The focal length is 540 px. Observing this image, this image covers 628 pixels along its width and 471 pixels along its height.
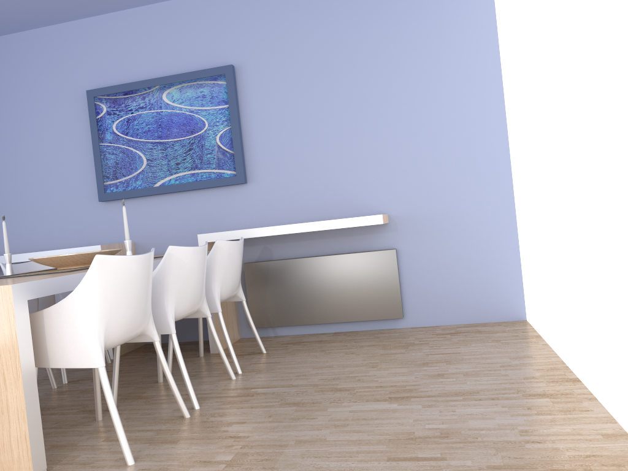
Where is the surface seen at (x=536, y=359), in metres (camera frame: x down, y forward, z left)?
(0.64, 2.82, -1.15)

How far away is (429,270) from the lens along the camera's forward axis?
3.93m

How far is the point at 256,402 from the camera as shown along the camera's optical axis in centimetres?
262

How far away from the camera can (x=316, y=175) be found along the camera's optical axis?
4.08 meters

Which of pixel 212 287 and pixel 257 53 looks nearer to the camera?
pixel 212 287

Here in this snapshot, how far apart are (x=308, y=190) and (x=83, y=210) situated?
1915 mm

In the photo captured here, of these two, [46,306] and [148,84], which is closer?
[46,306]

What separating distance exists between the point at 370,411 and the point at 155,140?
9.44 feet

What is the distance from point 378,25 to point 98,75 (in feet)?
7.50

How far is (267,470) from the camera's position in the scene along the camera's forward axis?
1853 millimetres

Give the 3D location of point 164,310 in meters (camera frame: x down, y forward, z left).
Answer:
(0.37, 2.65, 0.73)

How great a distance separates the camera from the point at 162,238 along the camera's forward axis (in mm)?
4369

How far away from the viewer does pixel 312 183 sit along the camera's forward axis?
13.4 feet

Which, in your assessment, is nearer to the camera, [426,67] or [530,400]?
[530,400]

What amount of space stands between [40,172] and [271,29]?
228 centimetres

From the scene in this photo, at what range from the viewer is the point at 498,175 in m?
3.81

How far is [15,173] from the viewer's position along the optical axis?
15.2 ft

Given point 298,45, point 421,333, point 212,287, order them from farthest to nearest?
1. point 298,45
2. point 421,333
3. point 212,287

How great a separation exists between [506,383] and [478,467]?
86 cm

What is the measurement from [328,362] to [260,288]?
3.58ft

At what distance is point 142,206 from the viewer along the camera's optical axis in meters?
4.39

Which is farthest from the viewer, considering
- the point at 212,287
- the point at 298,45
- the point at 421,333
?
the point at 298,45

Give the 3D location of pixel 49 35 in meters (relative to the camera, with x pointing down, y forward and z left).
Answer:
(-1.66, 4.51, 2.19)
